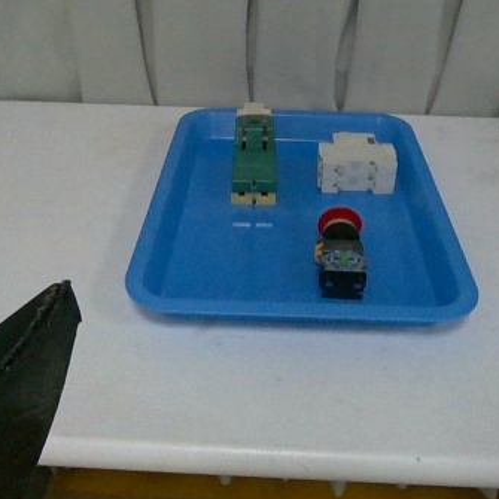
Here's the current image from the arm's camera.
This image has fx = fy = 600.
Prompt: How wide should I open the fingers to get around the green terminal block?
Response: 40mm, roughly.

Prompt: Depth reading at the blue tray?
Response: It's roughly 504mm from the lens.

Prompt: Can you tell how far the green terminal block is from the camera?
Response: Looks like 610mm.

